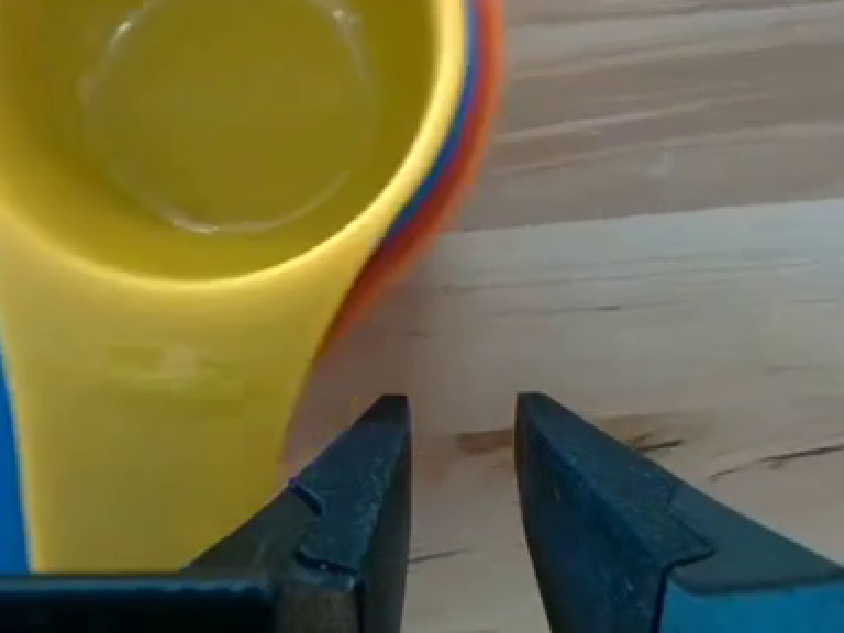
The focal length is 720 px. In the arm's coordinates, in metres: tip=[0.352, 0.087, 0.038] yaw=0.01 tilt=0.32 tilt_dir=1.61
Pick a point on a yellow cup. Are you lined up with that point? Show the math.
Yellow cup: at (181, 64)
Spot straight below the gripper: (453, 376)
Gap right in the image ≈ -0.055 m
Gap up in the image ≈ 0.065 m
Image right, in the arm's axes = (cos(yaw), sin(yaw)) = (cos(0.01), sin(0.01)) = (1.000, 0.010)
Image up, in the arm's axes = (-sin(yaw), cos(yaw)) = (-0.010, 1.000)
Move = gap right × image right + gap up × image up = -0.055 × (1.000, 0.010) + 0.065 × (-0.010, 1.000) = (-0.056, 0.064) m
Goal = tip + move = (0.352, 0.087) + (-0.056, 0.064) = (0.296, 0.151) m
Length of the move = √((-0.056)² + 0.064²) = 0.085 m
Lined up (within 0.02 m)? 0.085 ≥ 0.02, so no
